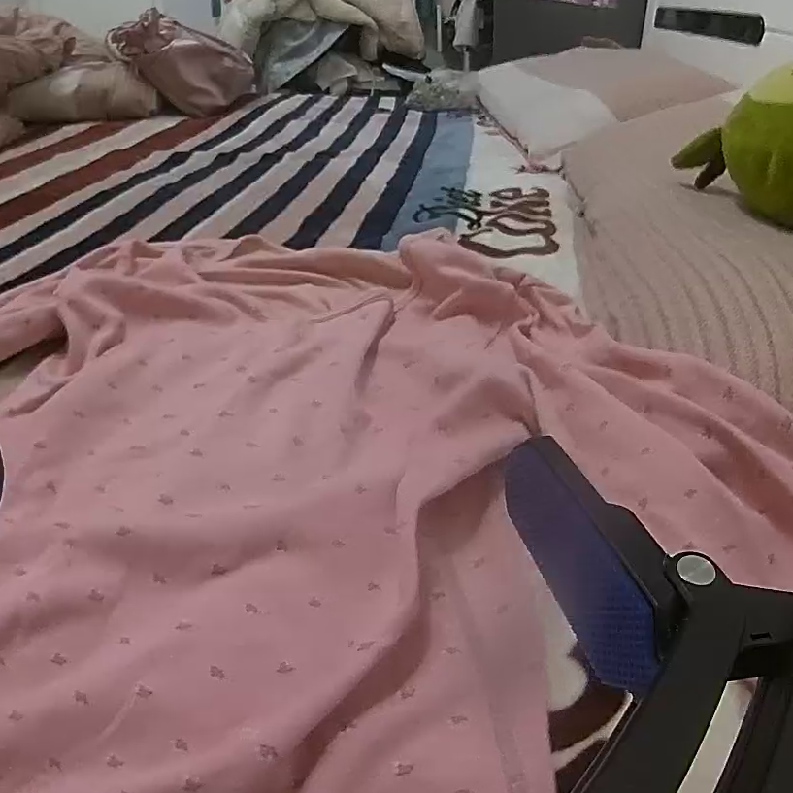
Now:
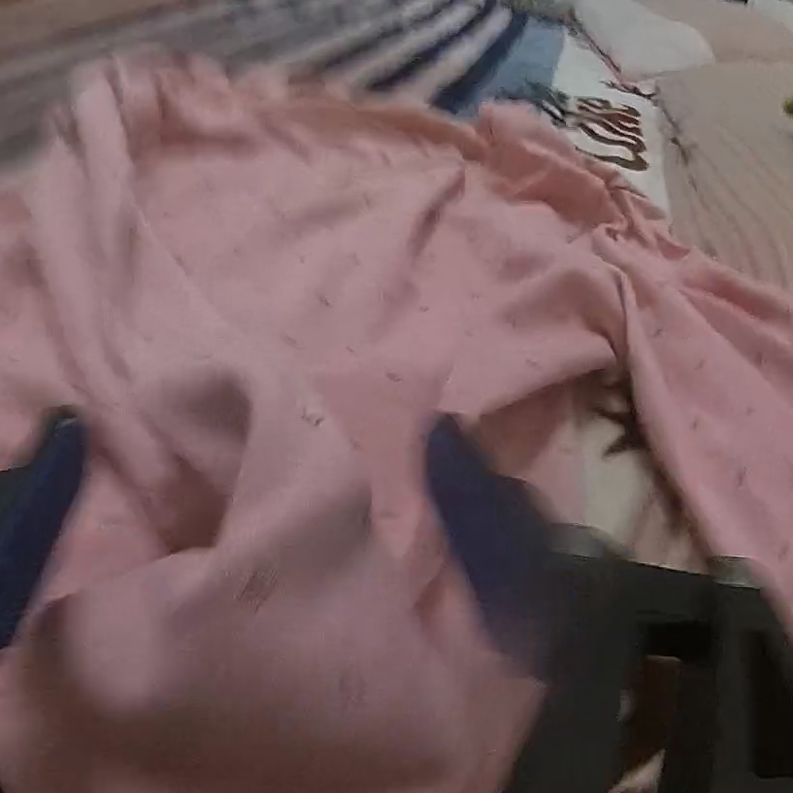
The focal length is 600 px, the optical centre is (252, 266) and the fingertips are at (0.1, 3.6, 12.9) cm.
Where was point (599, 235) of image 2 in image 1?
[514, 332]
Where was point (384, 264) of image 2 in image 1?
[340, 401]
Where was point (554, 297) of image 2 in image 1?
[477, 402]
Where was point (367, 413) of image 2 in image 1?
[344, 522]
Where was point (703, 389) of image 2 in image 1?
[607, 443]
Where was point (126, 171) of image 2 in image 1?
[111, 357]
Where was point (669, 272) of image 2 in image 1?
[574, 353]
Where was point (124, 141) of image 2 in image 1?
[103, 329]
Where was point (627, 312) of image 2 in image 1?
[536, 401]
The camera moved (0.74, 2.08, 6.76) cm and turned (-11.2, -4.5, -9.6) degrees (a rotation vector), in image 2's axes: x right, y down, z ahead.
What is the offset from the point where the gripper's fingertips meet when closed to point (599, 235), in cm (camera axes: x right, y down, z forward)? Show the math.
In image 1: (514, 332)
Lens distortion: too large to triangulate
Depth by eye ≈ 27.6 cm
Right of the camera ≈ 18.2 cm
Down from the camera ≈ -1.7 cm
From the fingertips = (right, down, depth) - fingertips = (18.2, -1.7, 27.6) - (0.1, 3.6, 12.9) = (18.1, -5.3, 14.7) cm
Between the fingers? no
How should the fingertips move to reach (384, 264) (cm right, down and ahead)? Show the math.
In image 1: (340, 401)
Lens distortion: too large to triangulate
Depth by eye ≈ 25.0 cm
Right of the camera = (x - centre x) · depth / focal length = (384 - 252) · 25.0 / 600 = 5.5 cm
Down from the camera = (y - centre y) · depth / focal length = (264 - 266) · 25.0 / 600 = -0.1 cm
From the fingertips = (right, down, depth) - fingertips = (5.5, -0.1, 25.0) - (0.1, 3.6, 12.9) = (5.4, -3.7, 12.1) cm
Between the fingers? no
